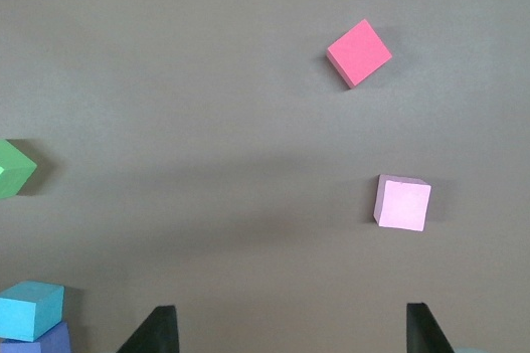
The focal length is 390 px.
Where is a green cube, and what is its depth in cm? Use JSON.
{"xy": [10, 168], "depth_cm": 52.6}
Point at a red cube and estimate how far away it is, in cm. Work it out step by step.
Location: (358, 53)
Opposite edges: (337, 70), (380, 37)
Apparent size = √((380 − 337)² + (70 − 37)²) = 54 px
Real size ≈ 6.7 cm
Distance from the camera = focal length × real size ÷ apparent size = 390 × 6.7 ÷ 54 = 48.4 cm
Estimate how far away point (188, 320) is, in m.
0.602
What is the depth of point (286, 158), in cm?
56.7
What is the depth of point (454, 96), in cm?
55.2
